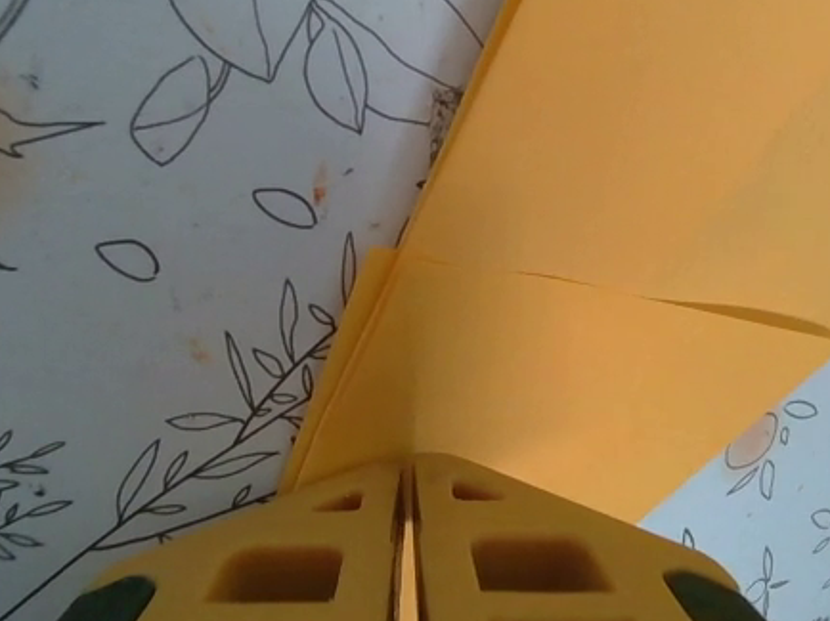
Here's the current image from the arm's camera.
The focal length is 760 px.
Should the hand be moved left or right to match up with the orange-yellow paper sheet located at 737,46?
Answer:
right
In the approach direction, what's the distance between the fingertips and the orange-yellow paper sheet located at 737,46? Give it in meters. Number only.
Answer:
0.027
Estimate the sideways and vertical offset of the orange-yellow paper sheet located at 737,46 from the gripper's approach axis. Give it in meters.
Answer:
right 0.042, then up 0.050
